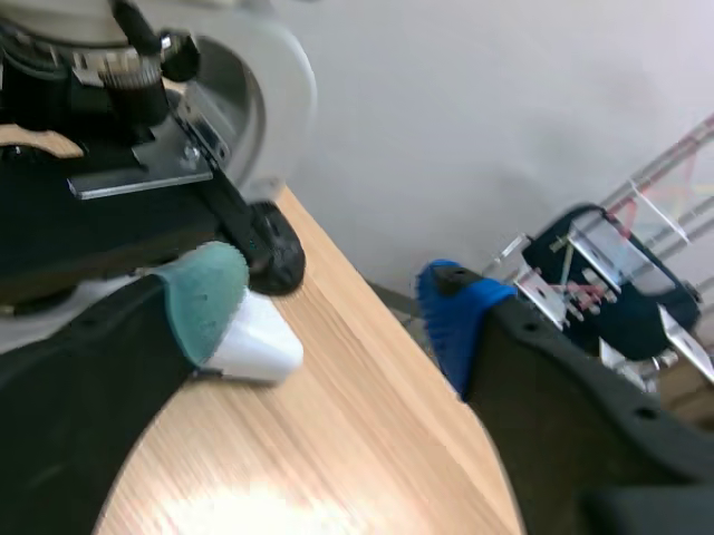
For point (679, 103) versus point (325, 398), closer to the camera is point (325, 398).
For point (177, 118) versus point (316, 295), closer to the camera is point (177, 118).
For point (240, 473) versus point (290, 98), closer to the camera is point (290, 98).
